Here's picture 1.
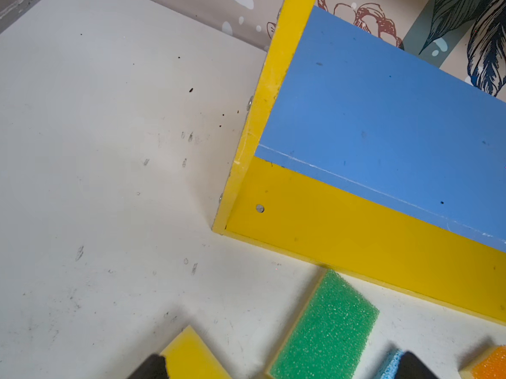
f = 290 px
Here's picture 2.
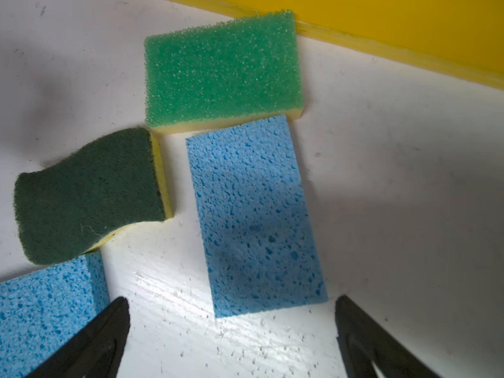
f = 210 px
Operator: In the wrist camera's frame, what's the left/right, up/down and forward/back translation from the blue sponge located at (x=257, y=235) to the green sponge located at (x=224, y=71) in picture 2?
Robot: Left 0.023 meters; up 0.108 meters; forward 0.010 meters
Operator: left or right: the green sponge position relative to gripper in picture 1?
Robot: Right
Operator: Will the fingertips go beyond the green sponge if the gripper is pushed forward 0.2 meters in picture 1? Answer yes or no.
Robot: Yes
